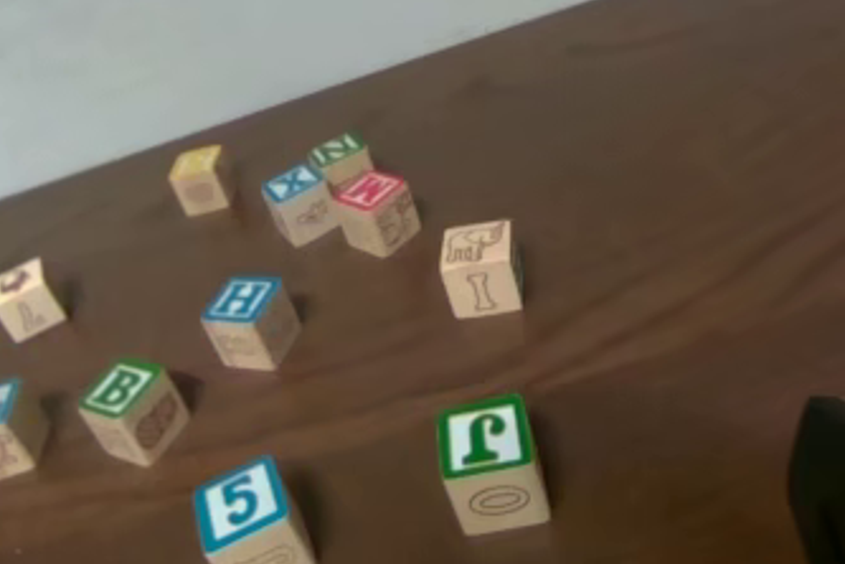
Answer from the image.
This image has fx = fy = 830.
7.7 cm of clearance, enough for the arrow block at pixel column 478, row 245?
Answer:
Yes.
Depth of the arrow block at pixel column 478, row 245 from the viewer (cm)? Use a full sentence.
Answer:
From the viewpoint of this photo, the arrow block at pixel column 478, row 245 is 35.7 cm away.
